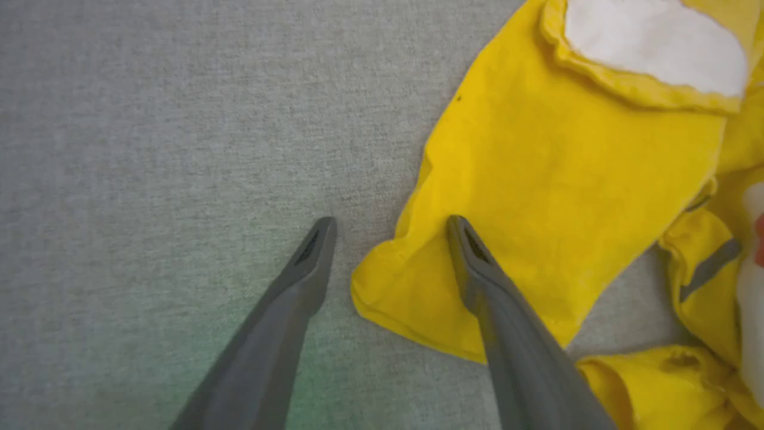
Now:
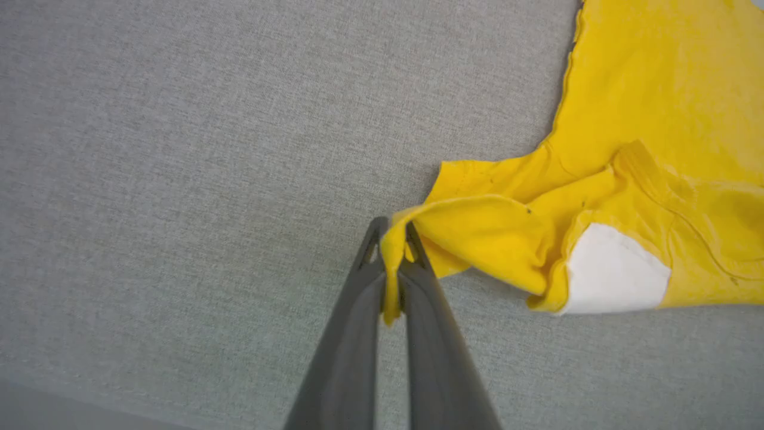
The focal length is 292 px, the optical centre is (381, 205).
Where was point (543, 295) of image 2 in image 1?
moved
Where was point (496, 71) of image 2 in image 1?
[150, 227]
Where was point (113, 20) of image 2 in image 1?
out of view
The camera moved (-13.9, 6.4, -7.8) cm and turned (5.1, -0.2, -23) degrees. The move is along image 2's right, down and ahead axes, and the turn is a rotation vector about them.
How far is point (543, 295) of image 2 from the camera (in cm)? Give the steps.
Same point in image 1: it moved, so can't triangulate
Estimated depth ~ 12.4 cm
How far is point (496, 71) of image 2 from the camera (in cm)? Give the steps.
Same point in image 1: (150, 227)
Lens distortion: small
With the camera's turn undone = (150, 227) rotated by (-5.1, 0.2, 23) degrees = (157, 161)
Shift in x = 157 - 496 = -339 px
Pixels from centre = 157 - 381 = -224 px
Depth = (focal length * move right - pixels from centre * move ahead) / shift = (292 * (-13.9) - (-224) * (-7.8)) / (-339) = (-4058.8 - 1747.2) / (-339) = -5806 / (-339) = 17.1 cm
